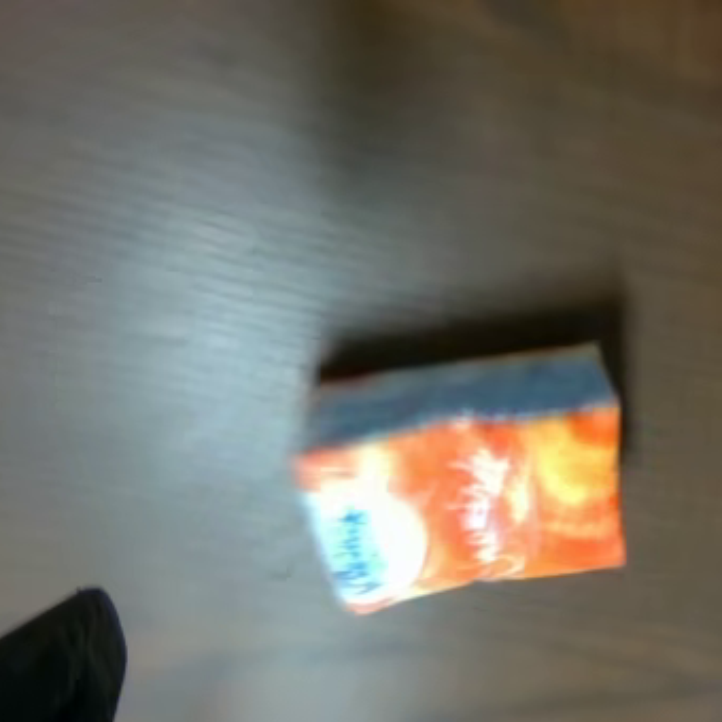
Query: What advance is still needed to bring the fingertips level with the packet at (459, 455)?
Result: approximately 6.1 cm
